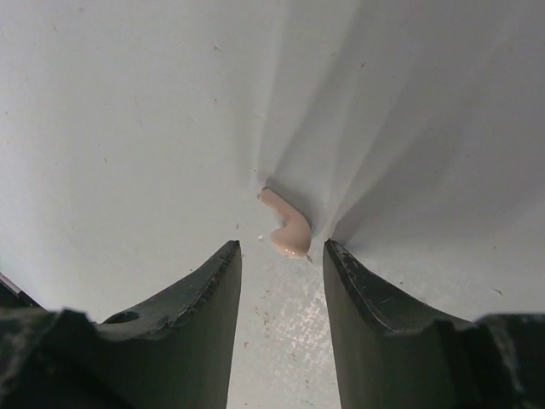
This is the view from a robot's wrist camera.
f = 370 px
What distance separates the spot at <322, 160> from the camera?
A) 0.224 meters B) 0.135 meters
B)
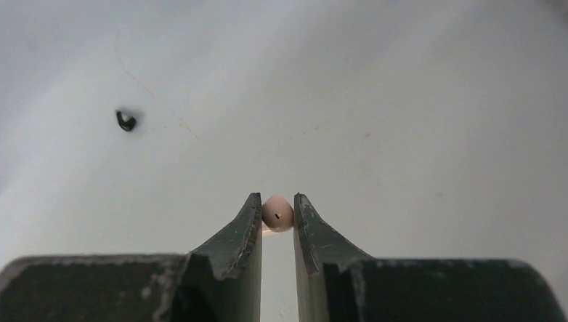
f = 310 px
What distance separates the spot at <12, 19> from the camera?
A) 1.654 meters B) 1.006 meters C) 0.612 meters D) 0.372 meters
D)
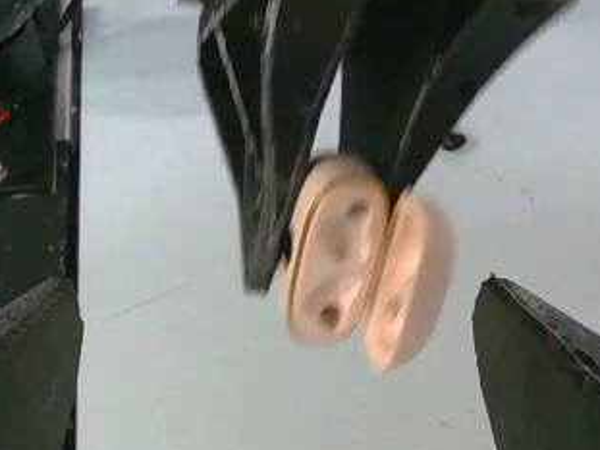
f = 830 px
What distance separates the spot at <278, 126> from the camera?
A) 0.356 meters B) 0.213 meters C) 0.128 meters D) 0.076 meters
B)
